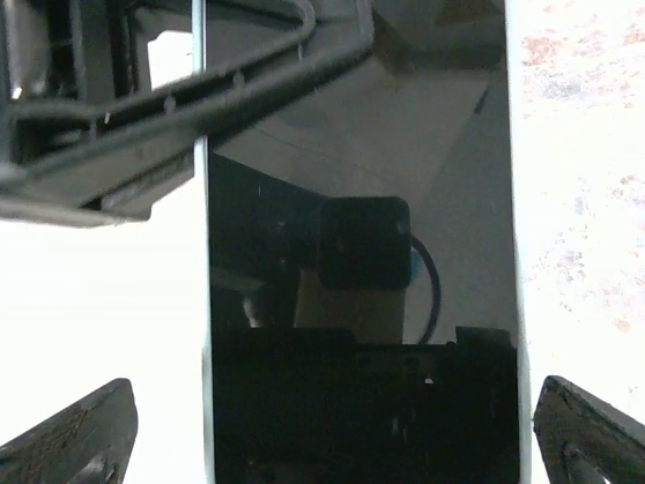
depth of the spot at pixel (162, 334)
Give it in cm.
I'd say 36.0 centimeters.

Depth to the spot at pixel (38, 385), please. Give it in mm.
It's 403 millimeters away.

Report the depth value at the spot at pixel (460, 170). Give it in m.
It's about 0.097 meters away.

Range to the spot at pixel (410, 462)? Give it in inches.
Approximately 3.7 inches.

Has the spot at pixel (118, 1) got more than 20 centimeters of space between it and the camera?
nope

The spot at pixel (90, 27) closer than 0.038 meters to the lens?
nope

